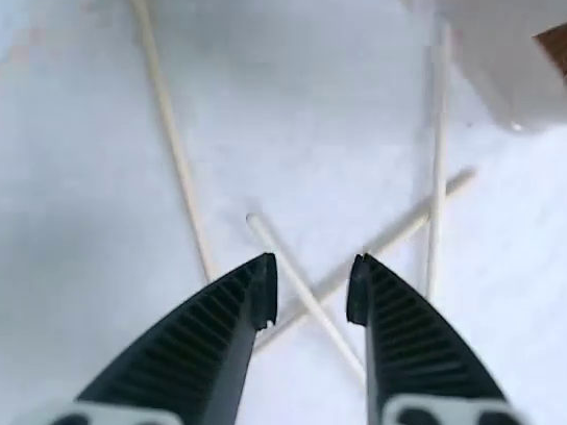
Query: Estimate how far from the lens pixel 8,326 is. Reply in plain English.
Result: The image puts pixel 8,326 at a depth of 225 mm.
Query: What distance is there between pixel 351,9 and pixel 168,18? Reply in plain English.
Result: The 3D distance between pixel 351,9 and pixel 168,18 comes to 82 mm.
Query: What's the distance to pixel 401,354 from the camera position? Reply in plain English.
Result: The distance from the camera to pixel 401,354 is 94 mm.
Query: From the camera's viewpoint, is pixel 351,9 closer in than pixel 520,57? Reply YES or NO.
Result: NO
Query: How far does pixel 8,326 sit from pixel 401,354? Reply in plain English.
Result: From pixel 401,354 to pixel 8,326 it is 201 mm.
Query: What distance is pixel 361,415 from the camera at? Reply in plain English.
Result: Relative to the camera, pixel 361,415 sits at a depth of 232 mm.
